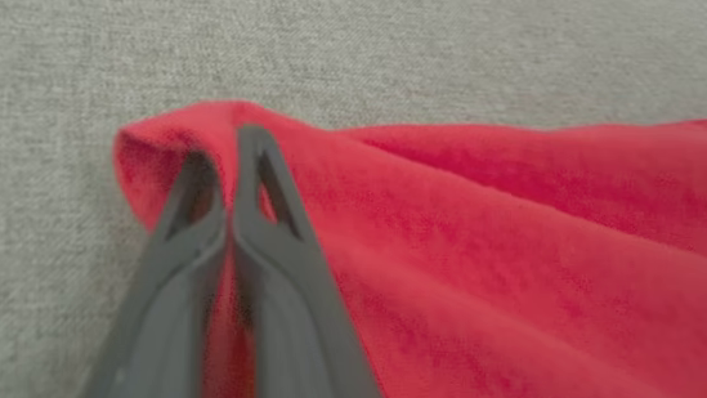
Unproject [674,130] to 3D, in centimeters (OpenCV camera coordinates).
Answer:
(7.6, -1.7, 16.8)

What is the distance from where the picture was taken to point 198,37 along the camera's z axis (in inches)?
5.14

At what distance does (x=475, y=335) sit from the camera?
110mm

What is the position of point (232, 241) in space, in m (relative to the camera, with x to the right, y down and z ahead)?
(-0.015, 0.005, 0.080)

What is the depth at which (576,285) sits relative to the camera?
0.128m

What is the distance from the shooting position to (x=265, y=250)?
77mm

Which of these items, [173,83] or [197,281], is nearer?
[197,281]

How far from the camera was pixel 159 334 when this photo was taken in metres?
0.064

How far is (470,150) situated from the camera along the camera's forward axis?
140 mm

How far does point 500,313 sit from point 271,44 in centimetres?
7.0

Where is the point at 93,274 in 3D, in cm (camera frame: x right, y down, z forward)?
(-3.9, 1.2, 9.3)

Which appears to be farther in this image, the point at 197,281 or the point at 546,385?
the point at 546,385

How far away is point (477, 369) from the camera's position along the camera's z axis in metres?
0.108

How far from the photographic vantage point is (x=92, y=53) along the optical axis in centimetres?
11.5

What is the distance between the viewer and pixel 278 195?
8.9cm

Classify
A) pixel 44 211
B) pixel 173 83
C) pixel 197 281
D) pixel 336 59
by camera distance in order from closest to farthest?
pixel 197 281, pixel 44 211, pixel 173 83, pixel 336 59

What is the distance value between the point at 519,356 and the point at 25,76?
9.6 centimetres

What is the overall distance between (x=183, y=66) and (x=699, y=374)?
109 millimetres

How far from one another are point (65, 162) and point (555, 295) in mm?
89

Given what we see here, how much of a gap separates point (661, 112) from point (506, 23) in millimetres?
46

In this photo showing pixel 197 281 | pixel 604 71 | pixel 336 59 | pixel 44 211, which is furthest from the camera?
pixel 604 71

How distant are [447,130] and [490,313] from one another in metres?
0.041
